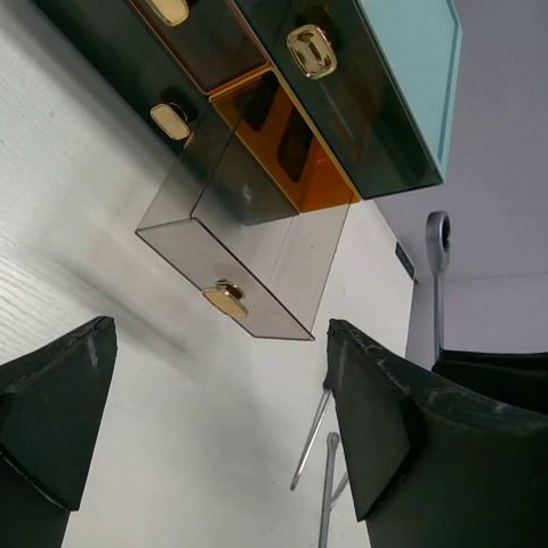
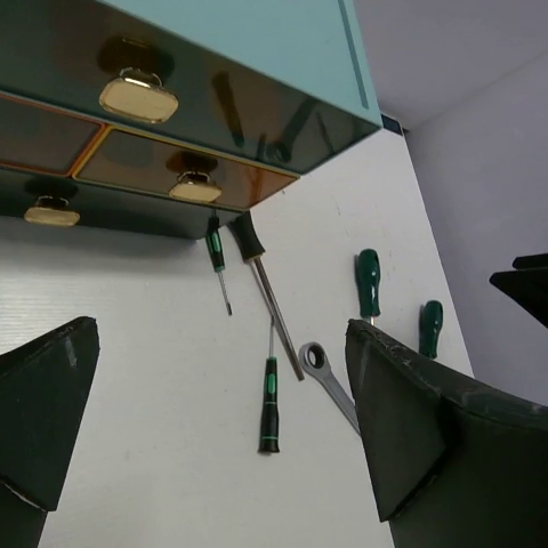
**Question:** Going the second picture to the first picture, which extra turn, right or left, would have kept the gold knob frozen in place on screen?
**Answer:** right

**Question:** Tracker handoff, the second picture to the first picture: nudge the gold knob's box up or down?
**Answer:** down

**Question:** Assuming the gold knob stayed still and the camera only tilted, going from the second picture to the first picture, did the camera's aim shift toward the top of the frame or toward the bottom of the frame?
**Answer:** toward the top of the frame

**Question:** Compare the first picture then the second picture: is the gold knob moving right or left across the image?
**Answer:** left

